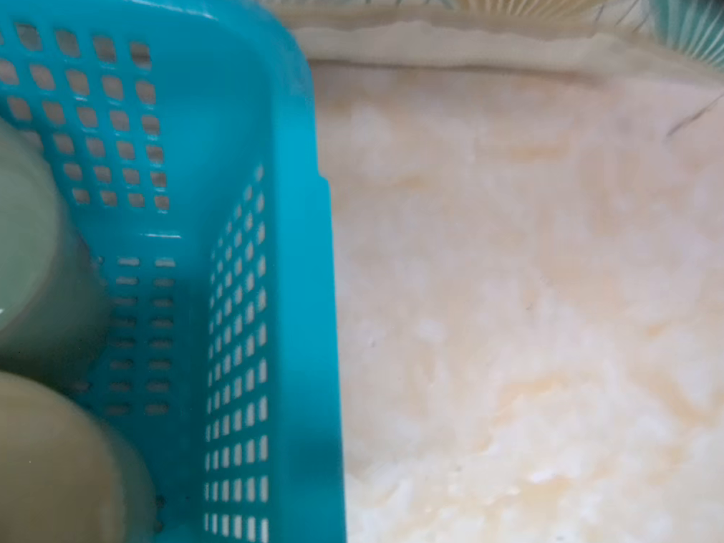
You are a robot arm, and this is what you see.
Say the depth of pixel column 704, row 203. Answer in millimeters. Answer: 357 millimeters.
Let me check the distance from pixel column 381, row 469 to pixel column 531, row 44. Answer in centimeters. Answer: 22.0 centimeters.
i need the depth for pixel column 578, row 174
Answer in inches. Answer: 13.0 inches.
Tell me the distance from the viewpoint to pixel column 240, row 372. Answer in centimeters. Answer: 16.5 centimeters.
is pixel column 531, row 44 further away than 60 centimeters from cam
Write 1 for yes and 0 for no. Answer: 0
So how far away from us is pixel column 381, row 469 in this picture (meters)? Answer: 0.226 meters.
